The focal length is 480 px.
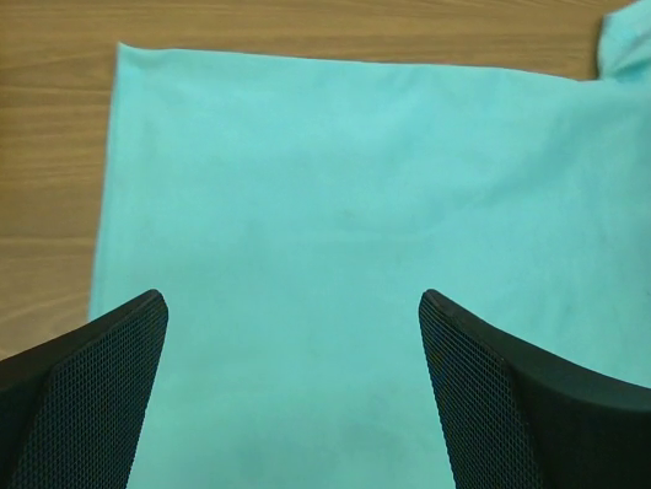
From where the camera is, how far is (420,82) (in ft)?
1.178

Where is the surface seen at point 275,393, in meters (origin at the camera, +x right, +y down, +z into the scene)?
(-0.028, 0.084, 0.270)

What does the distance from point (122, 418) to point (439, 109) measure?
30.8 cm

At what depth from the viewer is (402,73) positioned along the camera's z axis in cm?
35.9

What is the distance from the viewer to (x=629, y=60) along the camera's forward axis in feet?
1.314

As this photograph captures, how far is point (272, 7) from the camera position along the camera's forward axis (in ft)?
1.170

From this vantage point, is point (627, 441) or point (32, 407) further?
point (32, 407)

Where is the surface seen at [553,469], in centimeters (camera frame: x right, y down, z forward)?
(3.3, 3.3, 7.0)

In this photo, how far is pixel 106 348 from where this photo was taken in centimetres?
10.6

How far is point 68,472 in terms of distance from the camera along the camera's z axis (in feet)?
0.294

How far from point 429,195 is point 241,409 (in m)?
0.183

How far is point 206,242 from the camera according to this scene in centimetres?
29.0

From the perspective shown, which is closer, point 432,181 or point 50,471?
point 50,471

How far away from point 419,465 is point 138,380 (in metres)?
0.200

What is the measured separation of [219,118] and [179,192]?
0.195 ft

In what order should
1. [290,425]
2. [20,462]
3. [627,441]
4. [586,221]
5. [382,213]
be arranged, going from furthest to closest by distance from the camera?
[586,221]
[382,213]
[290,425]
[20,462]
[627,441]

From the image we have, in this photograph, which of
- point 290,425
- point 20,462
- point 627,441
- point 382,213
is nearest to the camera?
point 627,441

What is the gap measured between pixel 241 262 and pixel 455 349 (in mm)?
193

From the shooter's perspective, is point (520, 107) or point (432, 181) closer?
point (432, 181)

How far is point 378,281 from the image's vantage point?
11.92 inches

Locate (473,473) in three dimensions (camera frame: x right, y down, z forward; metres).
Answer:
(0.032, 0.049, 0.104)

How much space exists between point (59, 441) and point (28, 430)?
1.1 cm

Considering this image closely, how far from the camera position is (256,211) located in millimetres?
302
